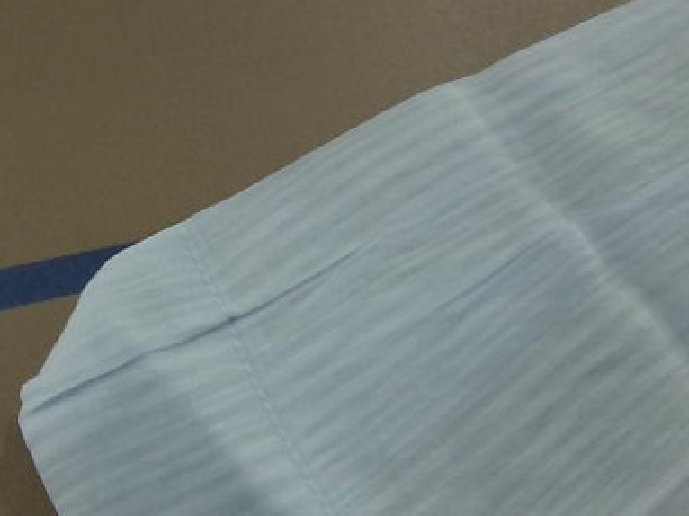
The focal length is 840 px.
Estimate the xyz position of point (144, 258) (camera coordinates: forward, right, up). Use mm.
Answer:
(185, -45, 0)

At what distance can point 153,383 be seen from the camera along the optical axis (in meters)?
0.174

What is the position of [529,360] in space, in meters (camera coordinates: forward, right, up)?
(0.191, 0.041, -0.023)

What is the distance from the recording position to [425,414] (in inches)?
7.14

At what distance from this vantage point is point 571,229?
0.677 ft

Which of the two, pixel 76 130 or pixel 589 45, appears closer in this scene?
pixel 76 130

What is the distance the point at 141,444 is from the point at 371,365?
5.2cm

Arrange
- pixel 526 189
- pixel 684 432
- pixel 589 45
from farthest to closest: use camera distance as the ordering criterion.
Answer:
pixel 589 45 → pixel 526 189 → pixel 684 432

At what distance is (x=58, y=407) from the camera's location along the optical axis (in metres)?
0.168

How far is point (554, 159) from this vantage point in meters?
0.215

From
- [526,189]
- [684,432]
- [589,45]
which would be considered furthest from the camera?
[589,45]

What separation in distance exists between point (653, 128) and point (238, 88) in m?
0.107

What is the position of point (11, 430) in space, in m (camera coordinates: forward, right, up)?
(0.168, -0.069, -0.036)

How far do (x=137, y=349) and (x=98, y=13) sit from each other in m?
0.094

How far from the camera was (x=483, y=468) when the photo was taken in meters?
0.178

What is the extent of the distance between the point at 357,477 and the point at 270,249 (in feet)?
0.179

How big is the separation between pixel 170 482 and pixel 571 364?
0.091m

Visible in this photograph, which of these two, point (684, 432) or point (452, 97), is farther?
point (452, 97)

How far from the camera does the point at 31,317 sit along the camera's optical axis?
178mm

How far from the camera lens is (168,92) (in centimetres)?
20.7

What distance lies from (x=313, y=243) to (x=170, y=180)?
1.48 inches

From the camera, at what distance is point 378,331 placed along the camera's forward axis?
0.188 meters

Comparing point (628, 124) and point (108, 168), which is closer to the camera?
point (108, 168)
